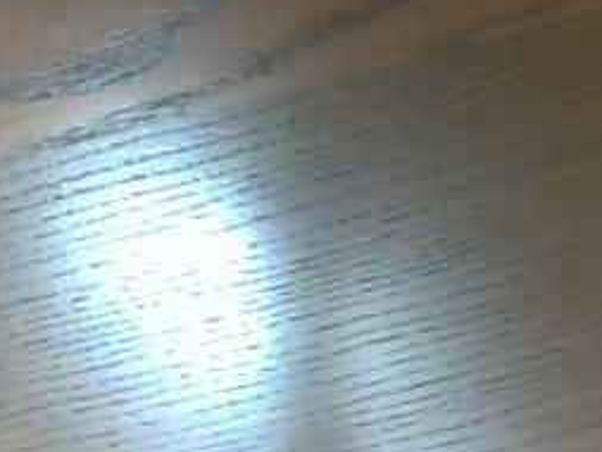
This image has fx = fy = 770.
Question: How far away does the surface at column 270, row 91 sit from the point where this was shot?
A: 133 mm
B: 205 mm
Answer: B

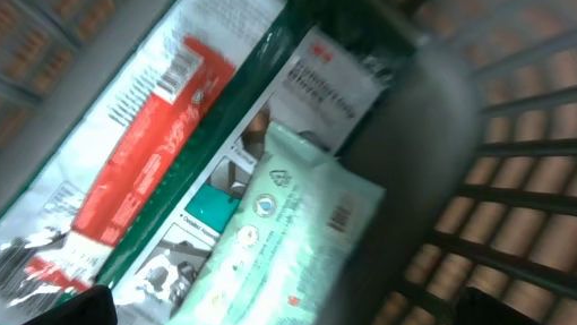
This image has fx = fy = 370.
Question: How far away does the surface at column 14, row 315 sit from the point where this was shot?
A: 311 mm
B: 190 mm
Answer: B

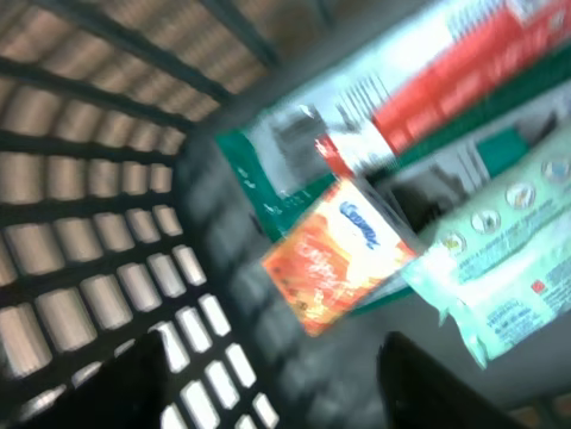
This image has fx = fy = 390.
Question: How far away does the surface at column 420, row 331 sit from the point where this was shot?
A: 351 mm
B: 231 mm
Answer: B

